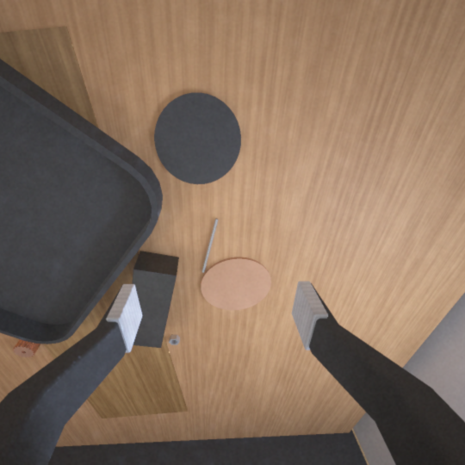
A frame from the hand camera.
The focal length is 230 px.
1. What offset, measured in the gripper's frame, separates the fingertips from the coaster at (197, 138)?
1.6 centimeters to the left / 5.1 centimeters up / 16.0 centimeters forward
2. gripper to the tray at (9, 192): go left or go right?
Left
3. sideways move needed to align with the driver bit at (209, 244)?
0.6 centimeters to the left
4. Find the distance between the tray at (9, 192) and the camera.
24.5 centimeters
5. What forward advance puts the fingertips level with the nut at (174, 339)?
16.8 centimeters
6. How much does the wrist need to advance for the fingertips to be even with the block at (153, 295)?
13.1 centimeters
